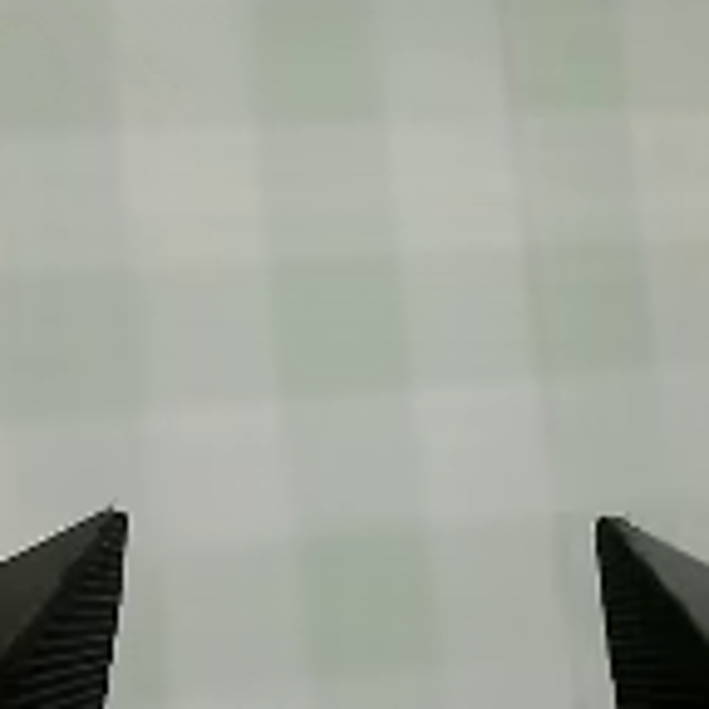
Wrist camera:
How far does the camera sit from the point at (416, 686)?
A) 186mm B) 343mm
B)
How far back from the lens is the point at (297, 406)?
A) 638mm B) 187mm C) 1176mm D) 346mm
D)
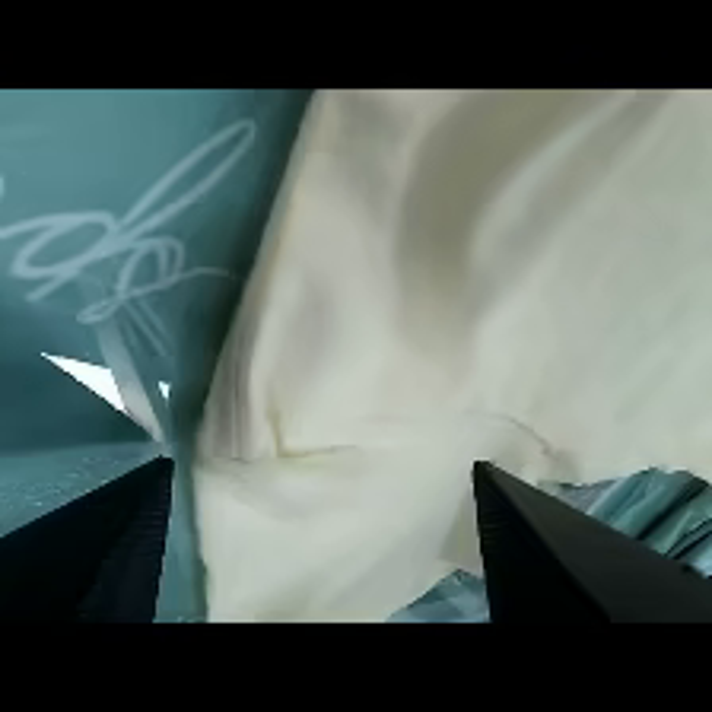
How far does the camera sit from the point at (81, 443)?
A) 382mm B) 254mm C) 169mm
C)
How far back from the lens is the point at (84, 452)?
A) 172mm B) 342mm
A)
